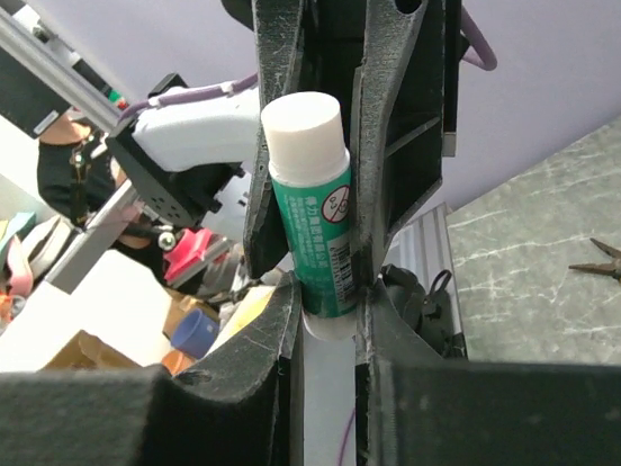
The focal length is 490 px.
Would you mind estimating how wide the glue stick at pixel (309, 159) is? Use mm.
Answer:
16
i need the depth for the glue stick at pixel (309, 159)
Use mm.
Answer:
107
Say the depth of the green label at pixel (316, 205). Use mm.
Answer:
113
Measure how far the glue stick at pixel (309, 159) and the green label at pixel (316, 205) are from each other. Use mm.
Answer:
11
